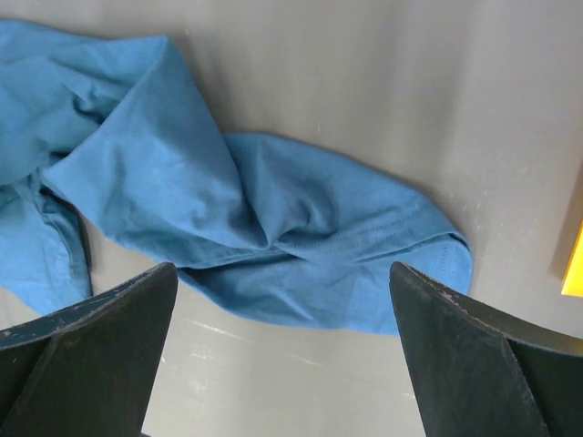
In gripper-forward terms, how far away is the blue cloth at (288, 231) from the tips?
(A) 10.2 cm
(B) 14.4 cm
(C) 20.4 cm
(D) 7.2 cm
D
Can you confirm the jaws are lined up with the blue cloth at (288, 231) to within 4.7 cm?
(A) Yes
(B) No
B
